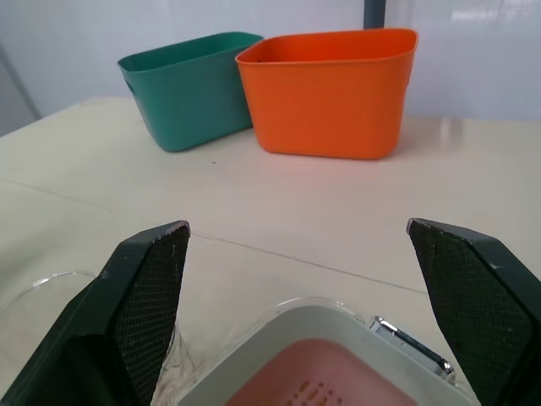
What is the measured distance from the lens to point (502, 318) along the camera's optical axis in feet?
0.204

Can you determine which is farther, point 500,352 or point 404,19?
point 404,19

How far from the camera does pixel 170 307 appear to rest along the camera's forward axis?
0.081 meters

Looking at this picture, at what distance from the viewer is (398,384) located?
18.5 centimetres

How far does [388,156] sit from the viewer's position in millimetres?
496

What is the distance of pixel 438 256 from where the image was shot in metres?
0.085

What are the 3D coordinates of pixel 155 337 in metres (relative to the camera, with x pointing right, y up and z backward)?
(-0.025, -0.029, -0.071)

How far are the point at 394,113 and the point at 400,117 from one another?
0.066 feet

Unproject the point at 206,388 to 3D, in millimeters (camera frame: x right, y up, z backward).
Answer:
(-36, -102, -181)

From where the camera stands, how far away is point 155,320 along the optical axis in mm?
71

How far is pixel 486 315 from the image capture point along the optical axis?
66 mm

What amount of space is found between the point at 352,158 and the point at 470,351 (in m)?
0.443

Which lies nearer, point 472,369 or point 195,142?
point 472,369

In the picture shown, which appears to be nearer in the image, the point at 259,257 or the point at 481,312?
the point at 481,312

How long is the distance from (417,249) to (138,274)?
0.256 feet

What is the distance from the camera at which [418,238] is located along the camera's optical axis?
0.097 metres

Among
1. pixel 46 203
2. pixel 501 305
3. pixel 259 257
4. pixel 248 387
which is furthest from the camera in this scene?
pixel 46 203

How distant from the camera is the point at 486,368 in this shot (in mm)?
67

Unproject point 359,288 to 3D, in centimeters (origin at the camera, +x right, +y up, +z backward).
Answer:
(8.2, -7.9, -31.1)

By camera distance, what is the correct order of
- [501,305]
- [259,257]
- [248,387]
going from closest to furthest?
1. [501,305]
2. [248,387]
3. [259,257]

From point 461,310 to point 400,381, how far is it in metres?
0.136

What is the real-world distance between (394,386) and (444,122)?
50.4cm
